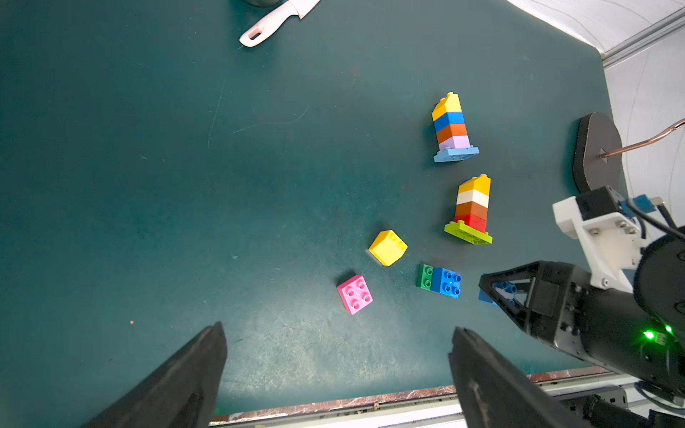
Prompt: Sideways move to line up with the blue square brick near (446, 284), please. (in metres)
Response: right: 0.143 m

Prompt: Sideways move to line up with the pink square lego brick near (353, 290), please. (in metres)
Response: right: 0.017 m

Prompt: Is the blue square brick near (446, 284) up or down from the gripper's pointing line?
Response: down

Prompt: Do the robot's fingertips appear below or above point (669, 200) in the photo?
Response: below

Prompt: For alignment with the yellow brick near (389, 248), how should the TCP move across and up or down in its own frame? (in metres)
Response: right: 0.063 m, down: 0.091 m

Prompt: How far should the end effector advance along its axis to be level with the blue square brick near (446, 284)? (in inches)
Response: 7.1 in

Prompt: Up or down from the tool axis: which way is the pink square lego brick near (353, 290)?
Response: down

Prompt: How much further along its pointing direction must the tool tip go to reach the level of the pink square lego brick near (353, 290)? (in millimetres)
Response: 149 mm

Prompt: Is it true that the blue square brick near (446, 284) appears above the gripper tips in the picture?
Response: yes

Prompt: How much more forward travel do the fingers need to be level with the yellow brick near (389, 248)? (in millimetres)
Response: 187 mm

